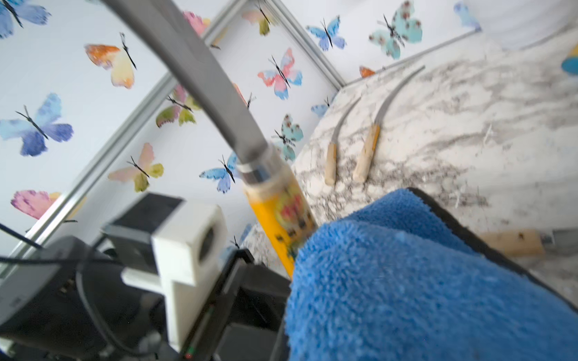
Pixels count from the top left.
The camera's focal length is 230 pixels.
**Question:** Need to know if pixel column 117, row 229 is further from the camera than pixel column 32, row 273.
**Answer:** No.

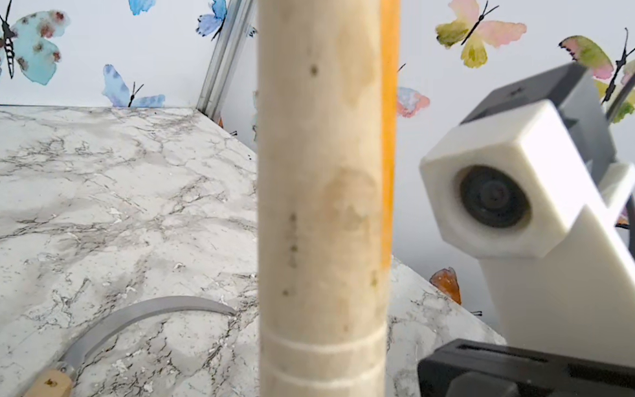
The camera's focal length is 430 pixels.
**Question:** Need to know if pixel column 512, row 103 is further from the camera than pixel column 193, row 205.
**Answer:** No.

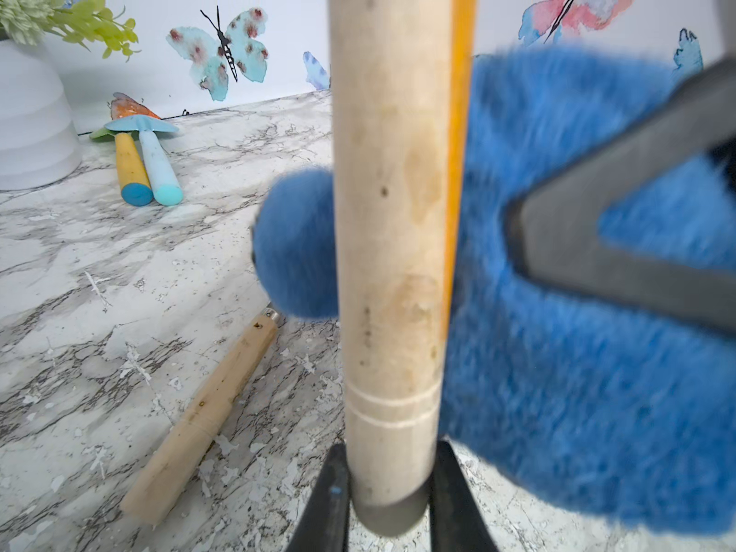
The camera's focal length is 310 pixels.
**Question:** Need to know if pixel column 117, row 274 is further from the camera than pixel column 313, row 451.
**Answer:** Yes.

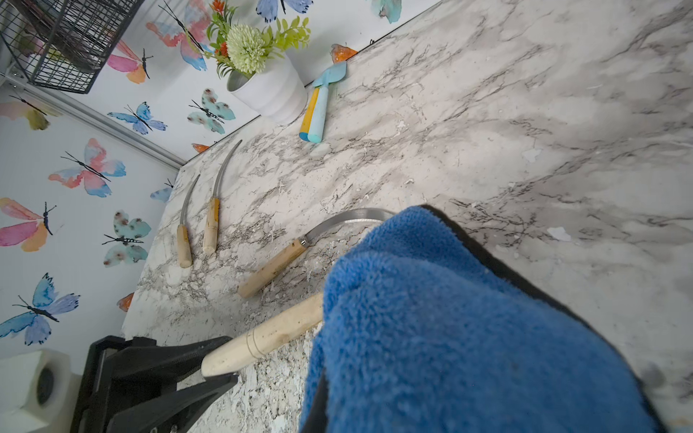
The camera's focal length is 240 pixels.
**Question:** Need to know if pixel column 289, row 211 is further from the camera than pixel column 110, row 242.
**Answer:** No.

